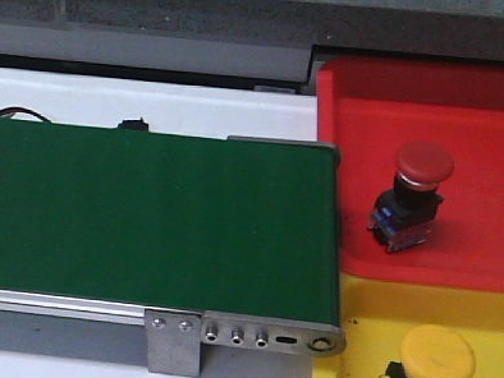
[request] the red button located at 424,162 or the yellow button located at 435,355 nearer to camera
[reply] yellow button
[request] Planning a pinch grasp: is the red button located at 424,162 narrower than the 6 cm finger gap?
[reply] yes
